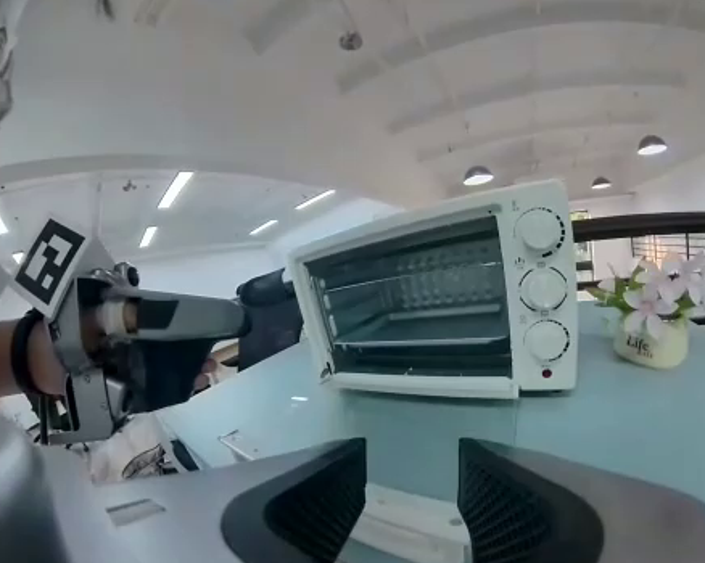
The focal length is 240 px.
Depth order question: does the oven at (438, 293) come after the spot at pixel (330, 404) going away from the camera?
yes
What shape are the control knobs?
Round
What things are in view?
Toaster oven, potted flowers, grippers, table, ceiling lights
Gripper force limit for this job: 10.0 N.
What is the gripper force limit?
The gripper force limit is 10.0 N.
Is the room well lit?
Yes, the room is brightly lit, with several ceiling lights on.
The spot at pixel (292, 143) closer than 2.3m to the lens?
no
